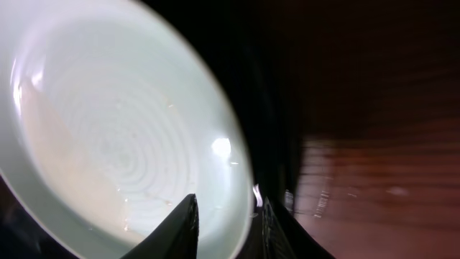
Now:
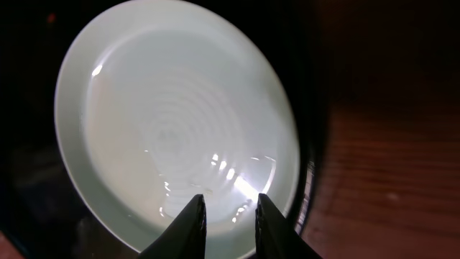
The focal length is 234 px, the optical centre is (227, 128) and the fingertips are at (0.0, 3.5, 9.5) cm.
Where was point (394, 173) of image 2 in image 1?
[396, 164]
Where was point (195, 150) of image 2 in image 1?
[146, 160]
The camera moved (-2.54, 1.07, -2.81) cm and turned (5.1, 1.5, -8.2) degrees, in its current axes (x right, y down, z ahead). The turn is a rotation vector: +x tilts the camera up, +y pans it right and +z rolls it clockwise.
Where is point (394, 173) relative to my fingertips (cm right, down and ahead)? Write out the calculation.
Same point in image 1: (396, 164)
Lens distortion: small
With the camera's turn undone = (396, 164) rotated by (-5.1, -1.5, 8.2) degrees = (382, 208)
Shift in y = 208 - 173 = 35 px
Pixels from centre = 208 - 128 = 80 px
Depth = (focal length * move down - pixels from centre * move ahead) / shift = (234 * 1.07 - 80 * (-2.81)) / 35 = (250.38 - (-224.8)) / 35 = 475.18 / 35 = 13.6 cm
Right of the camera = (x - centre x) * depth / focal length = (394 - 227) * 13.6 / 234 = 9.7 cm
Down from the camera = (y - centre y) * depth / focal length = (173 - 128) * 13.6 / 234 = 2.6 cm
From the fingertips = (right, down, depth) - fingertips = (9.7, 2.6, 13.6) - (0.0, 3.5, 9.5) = (9.7, -0.9, 4.1) cm
Between the fingers? no
